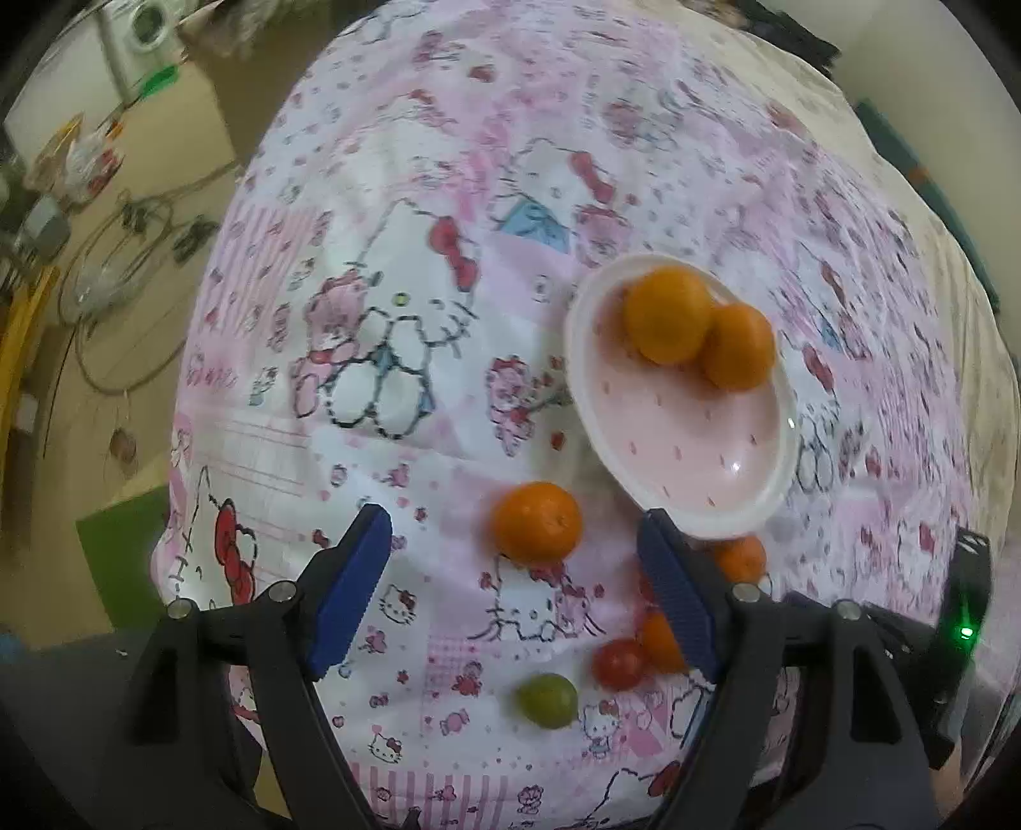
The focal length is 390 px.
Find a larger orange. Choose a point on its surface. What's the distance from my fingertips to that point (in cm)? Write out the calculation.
Where the fingertips would meet: pixel (512, 512), depth ≈ 13.1 cm
Larger orange: pixel (536, 523), depth ≈ 17.3 cm
Forward = object depth − fingertip depth = 17.3 − 13.1 = 4.2 cm
Right of the fingertips ≈ 1.1 cm
Down from the fingertips ≈ 1.6 cm
Distance = √(forward² + right² + down²) = √(4.2² + 1.1² + 1.6²) = 4.6 cm
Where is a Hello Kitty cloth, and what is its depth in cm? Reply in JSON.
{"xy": [420, 217], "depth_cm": 20.3}
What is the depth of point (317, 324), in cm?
18.9
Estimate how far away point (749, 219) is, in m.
0.326
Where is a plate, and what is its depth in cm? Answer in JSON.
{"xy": [689, 447], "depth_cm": 24.0}
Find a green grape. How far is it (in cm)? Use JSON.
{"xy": [547, 698], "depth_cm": 15.2}
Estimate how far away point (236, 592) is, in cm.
14.9
